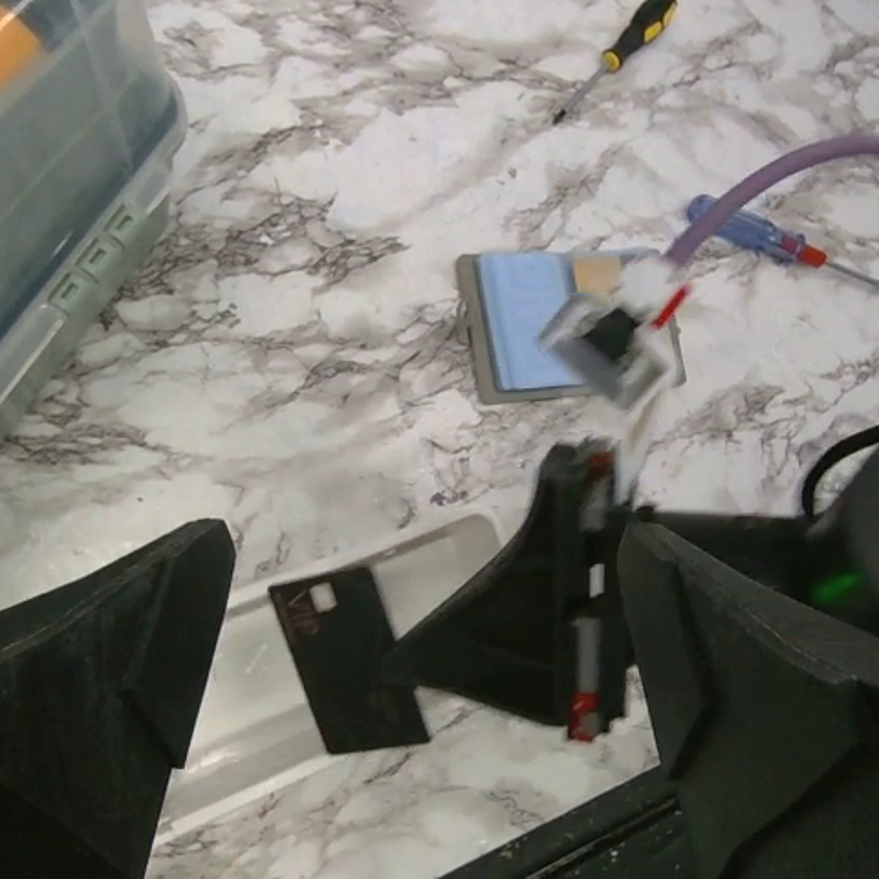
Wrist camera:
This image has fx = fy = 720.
what depth is the translucent box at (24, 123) at
[metres] 0.253 m.
gripper has to go right for the translucent box? No.
